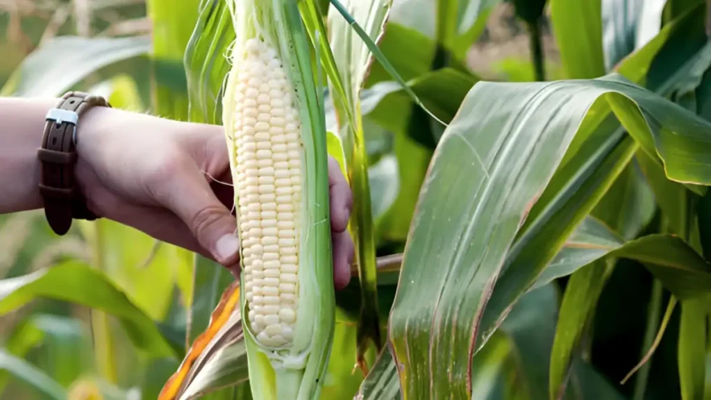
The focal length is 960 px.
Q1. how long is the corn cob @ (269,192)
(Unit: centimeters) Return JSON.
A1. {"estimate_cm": 14.8}

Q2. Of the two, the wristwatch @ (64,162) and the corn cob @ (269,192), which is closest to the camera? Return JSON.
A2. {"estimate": "corn cob"}

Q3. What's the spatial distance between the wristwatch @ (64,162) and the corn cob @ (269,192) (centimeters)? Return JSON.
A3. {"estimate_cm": 20.8}

